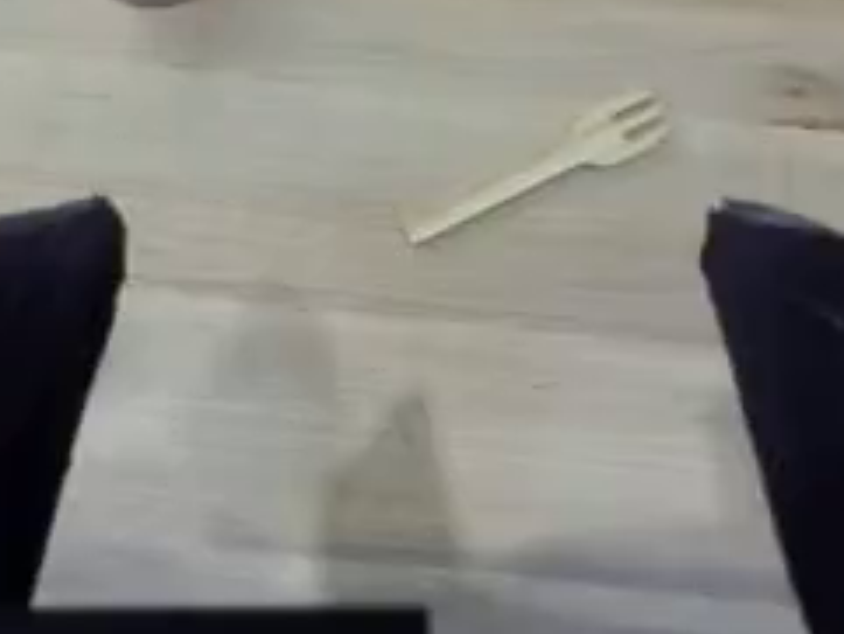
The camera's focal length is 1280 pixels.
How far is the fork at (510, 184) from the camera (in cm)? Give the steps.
Actual size ≈ 11.4 cm
Edges: (406, 237), (663, 108)
Size in pixels = √((663 - 406)² + (237 - 108)²) = 288 px
Distance from the camera = focal length × actual size / size in pixels = 1280 × 11.4 / 288 = 50.7 cm
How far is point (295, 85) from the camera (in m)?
0.513
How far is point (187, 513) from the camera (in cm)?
46.2
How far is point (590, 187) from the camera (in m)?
0.499
